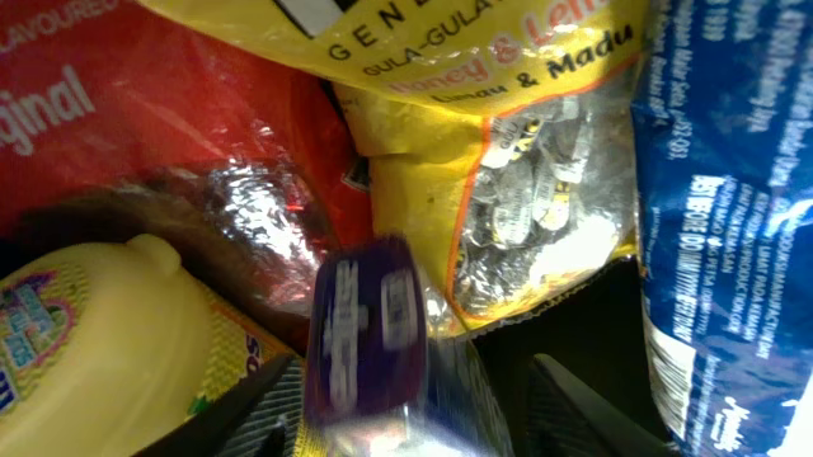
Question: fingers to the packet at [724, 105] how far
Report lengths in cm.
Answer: 7.7

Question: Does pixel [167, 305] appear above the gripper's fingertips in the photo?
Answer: yes

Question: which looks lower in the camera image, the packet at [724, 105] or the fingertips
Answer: the fingertips

